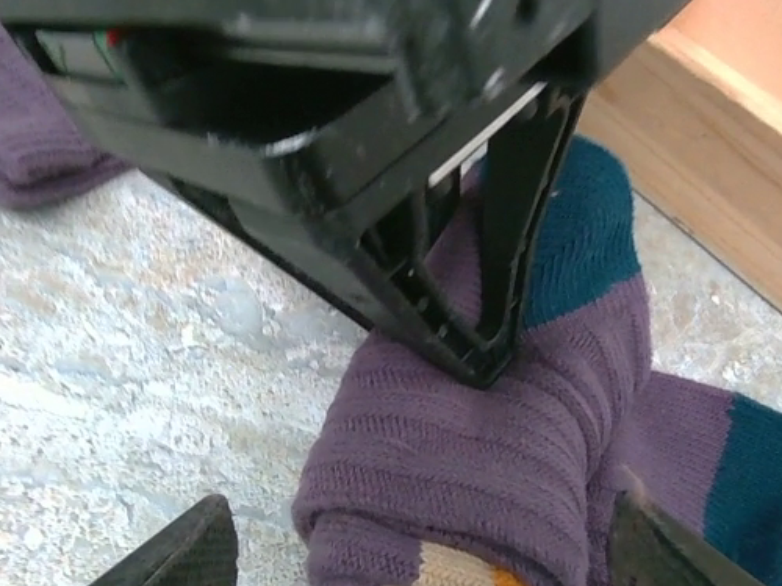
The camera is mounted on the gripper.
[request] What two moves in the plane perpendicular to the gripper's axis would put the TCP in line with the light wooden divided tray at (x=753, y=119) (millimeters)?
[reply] right: 101 mm and up: 43 mm
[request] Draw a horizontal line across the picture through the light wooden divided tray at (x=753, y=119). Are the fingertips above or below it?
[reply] below
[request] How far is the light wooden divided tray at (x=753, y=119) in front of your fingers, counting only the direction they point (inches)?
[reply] roughly 4.8 in
